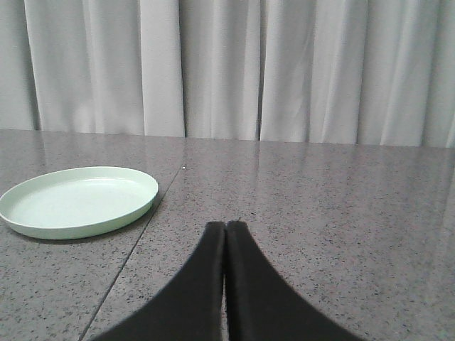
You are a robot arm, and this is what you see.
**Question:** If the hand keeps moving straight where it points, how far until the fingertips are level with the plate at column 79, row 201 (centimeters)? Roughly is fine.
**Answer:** That'd be 31 centimeters.

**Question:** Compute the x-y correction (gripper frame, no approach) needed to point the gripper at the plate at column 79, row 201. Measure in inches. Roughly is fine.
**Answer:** The gripper should go 7 inches left and 6 inches down.

